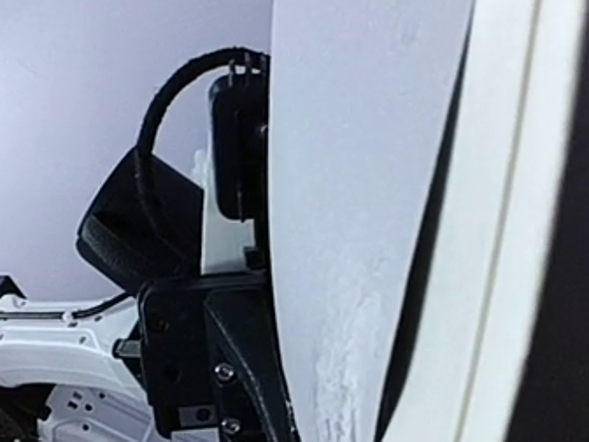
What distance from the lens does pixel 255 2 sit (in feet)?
2.080

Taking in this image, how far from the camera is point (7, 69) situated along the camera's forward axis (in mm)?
633

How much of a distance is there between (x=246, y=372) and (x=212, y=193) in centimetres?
7.2

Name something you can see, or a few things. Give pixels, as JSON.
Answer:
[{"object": "letter", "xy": [491, 285]}]

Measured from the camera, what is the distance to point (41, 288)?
2.263 ft

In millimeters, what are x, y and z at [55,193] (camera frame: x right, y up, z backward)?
(-279, 34, -666)

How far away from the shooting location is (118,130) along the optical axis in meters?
0.656

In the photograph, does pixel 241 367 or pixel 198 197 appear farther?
pixel 198 197

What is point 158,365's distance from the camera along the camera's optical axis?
0.736 ft

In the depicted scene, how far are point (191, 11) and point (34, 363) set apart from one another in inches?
15.98

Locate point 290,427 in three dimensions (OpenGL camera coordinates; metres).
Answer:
(-0.002, -0.057, -0.161)

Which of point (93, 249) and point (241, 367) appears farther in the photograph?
point (93, 249)

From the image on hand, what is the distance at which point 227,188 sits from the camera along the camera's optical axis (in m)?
0.202

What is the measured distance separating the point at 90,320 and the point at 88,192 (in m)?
0.322

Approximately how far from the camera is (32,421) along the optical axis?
0.480 metres

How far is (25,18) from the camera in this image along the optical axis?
0.622m

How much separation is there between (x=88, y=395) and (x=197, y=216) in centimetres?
30.0

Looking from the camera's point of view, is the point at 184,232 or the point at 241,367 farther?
the point at 184,232
